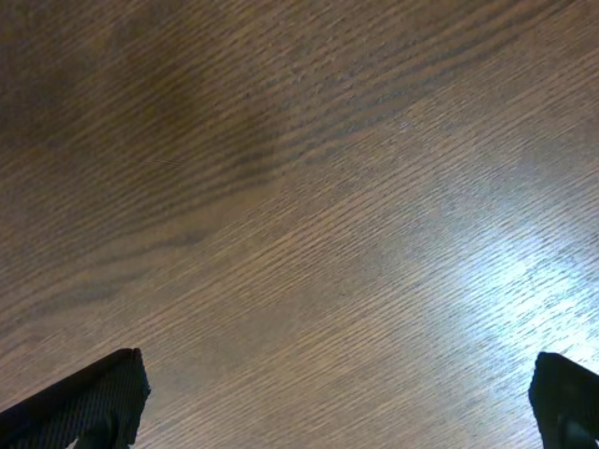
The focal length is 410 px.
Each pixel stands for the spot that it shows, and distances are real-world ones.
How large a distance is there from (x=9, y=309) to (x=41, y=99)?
0.333 ft

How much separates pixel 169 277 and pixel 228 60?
0.104 metres

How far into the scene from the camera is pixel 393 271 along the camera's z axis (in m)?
0.194

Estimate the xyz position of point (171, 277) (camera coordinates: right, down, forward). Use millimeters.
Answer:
(-60, 25, 199)

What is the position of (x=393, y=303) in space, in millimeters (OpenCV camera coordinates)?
(47, 39, 197)

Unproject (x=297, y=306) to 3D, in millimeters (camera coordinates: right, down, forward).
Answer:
(0, 40, 200)

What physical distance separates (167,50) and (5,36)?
6.7 centimetres

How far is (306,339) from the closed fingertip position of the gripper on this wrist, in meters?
0.111

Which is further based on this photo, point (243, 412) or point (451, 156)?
point (243, 412)

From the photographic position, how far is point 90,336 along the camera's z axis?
0.207 meters

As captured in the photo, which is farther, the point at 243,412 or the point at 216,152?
the point at 243,412

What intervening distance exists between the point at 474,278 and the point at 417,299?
3.0cm

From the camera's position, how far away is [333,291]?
0.197 meters

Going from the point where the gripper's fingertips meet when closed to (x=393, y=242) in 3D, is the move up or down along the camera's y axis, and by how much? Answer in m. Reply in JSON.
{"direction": "up", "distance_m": 0.026}

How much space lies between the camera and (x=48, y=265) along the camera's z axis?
7.88 inches

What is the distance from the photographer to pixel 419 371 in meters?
0.205

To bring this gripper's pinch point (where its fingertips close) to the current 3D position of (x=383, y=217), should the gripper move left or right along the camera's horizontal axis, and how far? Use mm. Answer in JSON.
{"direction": "right", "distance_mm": 32}

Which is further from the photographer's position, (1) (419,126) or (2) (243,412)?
(2) (243,412)

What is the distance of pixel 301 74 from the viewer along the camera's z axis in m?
0.177

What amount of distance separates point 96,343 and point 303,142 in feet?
0.465

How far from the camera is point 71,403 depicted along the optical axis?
2.90 inches

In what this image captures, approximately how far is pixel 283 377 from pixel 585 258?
0.535 feet

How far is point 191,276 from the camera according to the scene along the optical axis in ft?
0.651

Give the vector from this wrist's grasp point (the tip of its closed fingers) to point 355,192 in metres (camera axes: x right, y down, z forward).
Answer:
(0.018, -0.049, 0.093)

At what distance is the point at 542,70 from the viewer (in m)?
0.172
